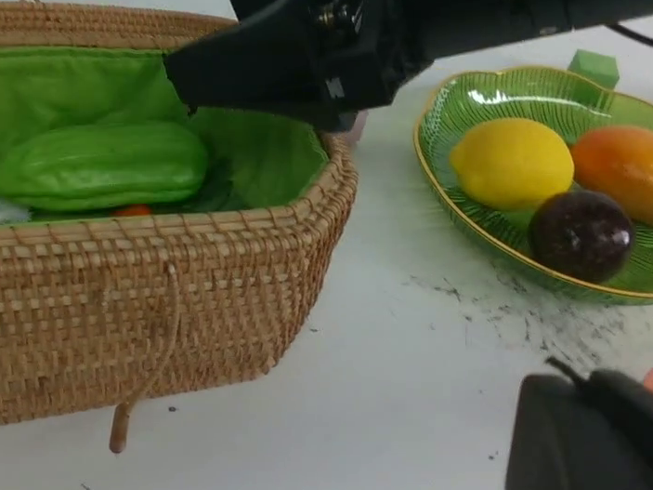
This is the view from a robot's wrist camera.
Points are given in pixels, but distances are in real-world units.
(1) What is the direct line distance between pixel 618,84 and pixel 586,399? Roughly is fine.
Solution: Estimated: 0.74 m.
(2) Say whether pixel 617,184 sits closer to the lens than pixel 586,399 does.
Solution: no
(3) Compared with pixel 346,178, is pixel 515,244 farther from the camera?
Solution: yes
